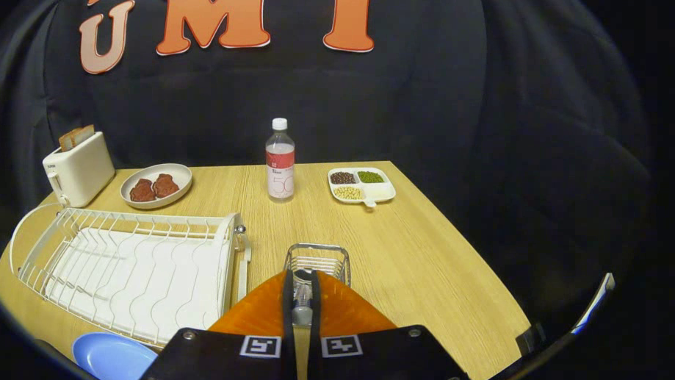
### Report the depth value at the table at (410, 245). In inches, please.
Maybe 15.9 in.

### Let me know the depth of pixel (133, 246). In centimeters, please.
Maybe 29.0 cm.

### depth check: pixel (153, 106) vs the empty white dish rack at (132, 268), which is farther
Pixel (153, 106) is more distant.

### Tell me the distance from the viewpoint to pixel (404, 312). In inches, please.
I'd estimate 10.6 in.

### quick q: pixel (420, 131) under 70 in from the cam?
yes

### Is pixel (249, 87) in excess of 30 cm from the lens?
yes

